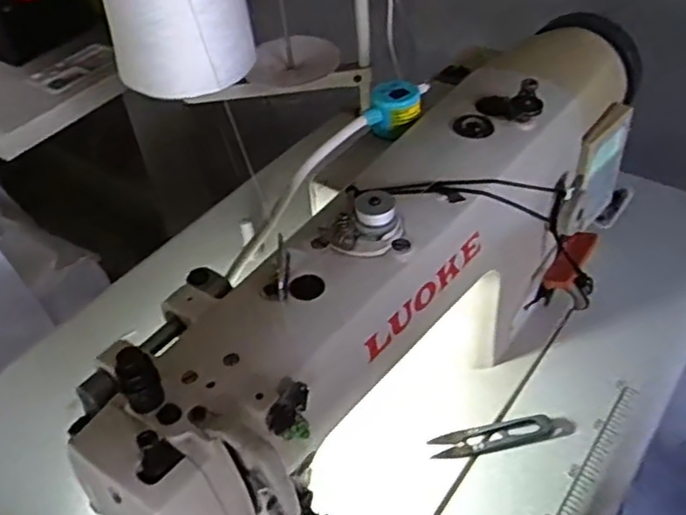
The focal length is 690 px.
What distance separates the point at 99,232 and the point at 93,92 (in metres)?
0.99

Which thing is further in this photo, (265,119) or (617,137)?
(265,119)

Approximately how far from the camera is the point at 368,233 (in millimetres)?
435

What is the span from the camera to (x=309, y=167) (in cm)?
53.3

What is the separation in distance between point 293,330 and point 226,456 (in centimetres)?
7.9

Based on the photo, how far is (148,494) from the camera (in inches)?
12.53

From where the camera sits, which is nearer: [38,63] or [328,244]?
[328,244]

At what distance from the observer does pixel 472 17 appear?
47.73 inches

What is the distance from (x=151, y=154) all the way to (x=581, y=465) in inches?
45.92

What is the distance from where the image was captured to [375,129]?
0.57 m

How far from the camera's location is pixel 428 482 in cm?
54.9

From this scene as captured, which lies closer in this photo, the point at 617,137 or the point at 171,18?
the point at 617,137

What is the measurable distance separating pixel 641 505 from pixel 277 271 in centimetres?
74.5

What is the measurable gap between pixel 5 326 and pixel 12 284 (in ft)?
0.21

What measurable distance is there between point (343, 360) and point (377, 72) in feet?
2.08

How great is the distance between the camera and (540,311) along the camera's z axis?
0.70 m

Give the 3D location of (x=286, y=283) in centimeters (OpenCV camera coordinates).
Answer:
(-3.2, 1.5, 39.6)

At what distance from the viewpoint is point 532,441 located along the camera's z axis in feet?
1.91

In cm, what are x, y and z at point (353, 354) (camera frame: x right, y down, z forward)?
(0.6, 5.7, 40.5)

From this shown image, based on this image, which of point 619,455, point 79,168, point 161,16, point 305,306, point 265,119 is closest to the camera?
point 305,306

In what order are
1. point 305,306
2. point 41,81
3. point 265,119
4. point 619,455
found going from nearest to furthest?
point 305,306 → point 619,455 → point 41,81 → point 265,119

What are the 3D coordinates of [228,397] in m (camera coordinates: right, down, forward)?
(-0.058, 0.071, 0.350)

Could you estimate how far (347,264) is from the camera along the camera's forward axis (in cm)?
42.0
